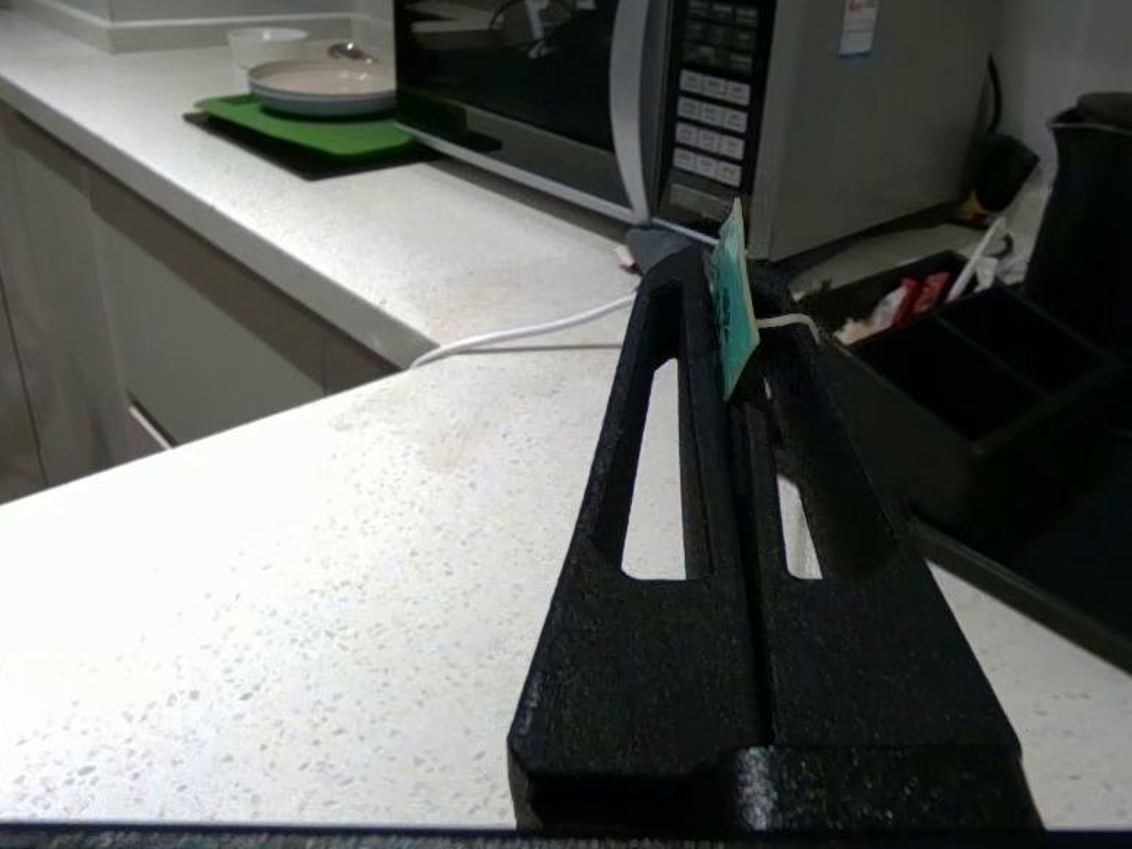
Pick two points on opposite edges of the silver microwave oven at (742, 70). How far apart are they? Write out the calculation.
Real size ≈ 55.2 cm
Edge pixels: (396, 53), (982, 83)
Size in the image = √((982 − 396)² + (83 − 53)²) = 587 px
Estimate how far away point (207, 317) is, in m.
0.997
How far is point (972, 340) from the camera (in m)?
0.497
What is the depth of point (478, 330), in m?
0.645
